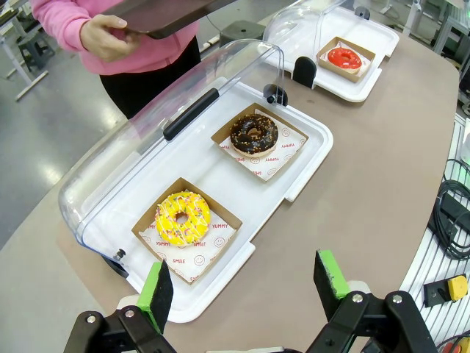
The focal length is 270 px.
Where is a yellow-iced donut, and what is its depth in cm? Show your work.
Position in the image: (189, 205)
Endpoints: (156, 219), (210, 219)
Apparent size = 210 - 156 = 54 px
Physical size ≈ 9.2 cm
Depth = focal length · physical size / apparent size = 270 · 9.2 / 54 = 46.0 cm
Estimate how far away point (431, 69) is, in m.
0.639
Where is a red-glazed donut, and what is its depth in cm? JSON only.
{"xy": [343, 58], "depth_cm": 59.5}
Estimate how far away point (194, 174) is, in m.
0.500
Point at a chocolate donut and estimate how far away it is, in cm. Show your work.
Position in the image: (253, 134)
Endpoints: (230, 135), (277, 135)
Apparent size = 277 - 230 = 47 px
Physical size ≈ 9.1 cm
Depth = focal length · physical size / apparent size = 270 · 9.1 / 47 = 52.3 cm
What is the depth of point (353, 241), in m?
0.425
